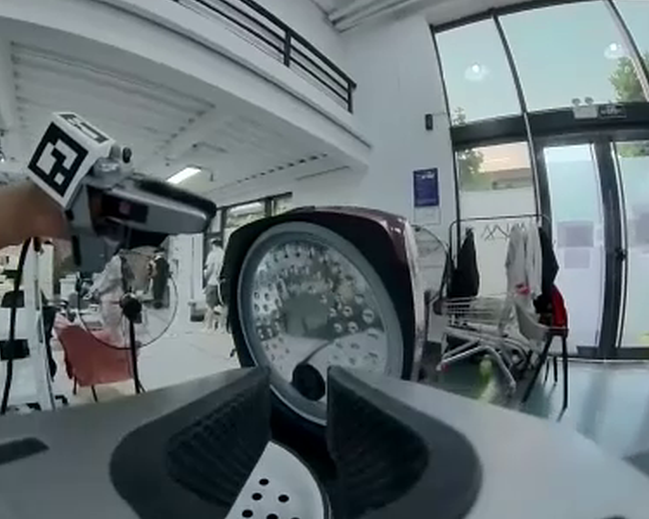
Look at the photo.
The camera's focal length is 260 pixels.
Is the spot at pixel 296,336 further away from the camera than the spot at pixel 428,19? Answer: Nope.
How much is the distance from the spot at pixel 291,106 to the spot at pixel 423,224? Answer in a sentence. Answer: A straight line from the spot at pixel 291,106 to the spot at pixel 423,224 would be 6.4 ft long.
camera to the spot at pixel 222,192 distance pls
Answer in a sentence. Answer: The z-distance from the camera to the spot at pixel 222,192 is 17.0 ft.
